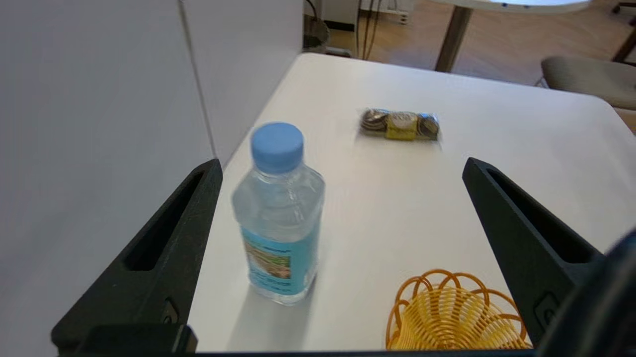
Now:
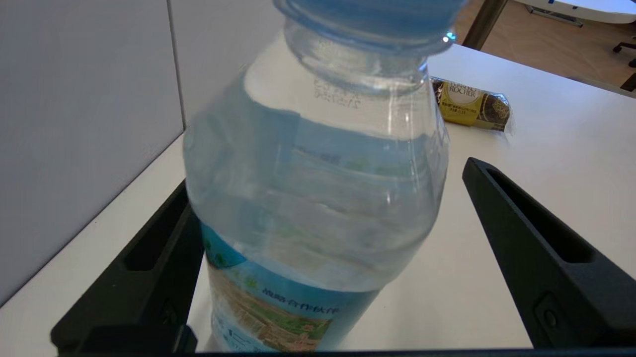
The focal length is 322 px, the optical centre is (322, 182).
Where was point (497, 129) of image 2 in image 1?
[433, 139]
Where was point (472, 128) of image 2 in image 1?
[415, 141]
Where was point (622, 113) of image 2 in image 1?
[542, 108]
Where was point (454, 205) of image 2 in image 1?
[394, 199]
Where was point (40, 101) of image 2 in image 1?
[159, 181]
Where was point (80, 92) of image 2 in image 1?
[172, 171]
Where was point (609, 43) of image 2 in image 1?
[609, 4]
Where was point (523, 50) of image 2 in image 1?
[516, 28]
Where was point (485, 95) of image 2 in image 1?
[418, 118]
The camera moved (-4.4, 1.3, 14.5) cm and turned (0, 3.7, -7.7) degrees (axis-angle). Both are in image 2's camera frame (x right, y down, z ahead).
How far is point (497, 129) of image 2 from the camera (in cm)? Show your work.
Same point in image 1: (433, 139)
Lens distortion: small
Corrected for the turn = (433, 139) rotated by (0, -3.7, 7.7) degrees = (415, 153)
Disparity in x = 415 - 497 = -82 px
Pixels from centre = 415 - 322 = 93 px
Depth = (focal length · move right - pixels from centre · move ahead) / disparity = (322 · (-4.4) - 93 · 14.5) / (-82) = (-1416.8 - 1348.5) / (-82) = -2765.3 / (-82) = 33.7 cm
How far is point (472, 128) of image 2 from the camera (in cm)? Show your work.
Same point in image 1: (415, 141)
Lens distortion: small
Corrected for the turn = (415, 141) rotated by (0, -3.7, 7.7) degrees = (397, 153)
Disparity in x = 397 - 472 = -75 px
Pixels from centre = 397 - 322 = 75 px
Depth = (focal length · move right - pixels from centre · move ahead) / disparity = (322 · (-4.4) - 75 · 14.5) / (-75) = (-1416.8 - 1087.5) / (-75) = -2504.3 / (-75) = 33.4 cm
